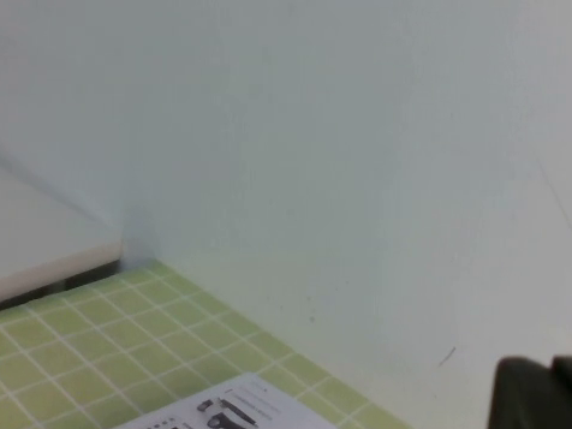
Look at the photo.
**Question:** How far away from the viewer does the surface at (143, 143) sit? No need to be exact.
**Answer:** About 774 mm.

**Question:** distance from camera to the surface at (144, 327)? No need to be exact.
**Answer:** About 692 mm.

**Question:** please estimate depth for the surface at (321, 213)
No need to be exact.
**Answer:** About 660 mm.

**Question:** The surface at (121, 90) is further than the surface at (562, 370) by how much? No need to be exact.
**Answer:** About 661 mm.

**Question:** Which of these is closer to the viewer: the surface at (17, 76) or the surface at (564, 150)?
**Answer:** The surface at (564, 150).

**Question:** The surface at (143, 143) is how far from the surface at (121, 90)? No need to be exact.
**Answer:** About 61 mm.

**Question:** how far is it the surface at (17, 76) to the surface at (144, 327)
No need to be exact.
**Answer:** About 385 mm.

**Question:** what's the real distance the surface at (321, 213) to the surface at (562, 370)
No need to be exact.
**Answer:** About 549 mm.

